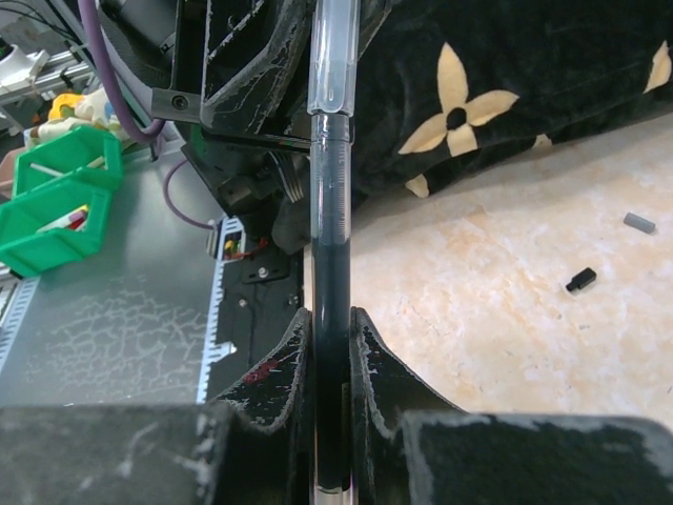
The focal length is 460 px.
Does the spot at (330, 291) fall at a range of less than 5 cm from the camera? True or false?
False.

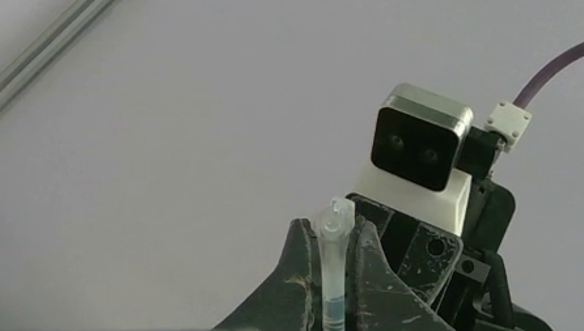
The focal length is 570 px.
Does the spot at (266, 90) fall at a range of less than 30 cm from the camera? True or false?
False.

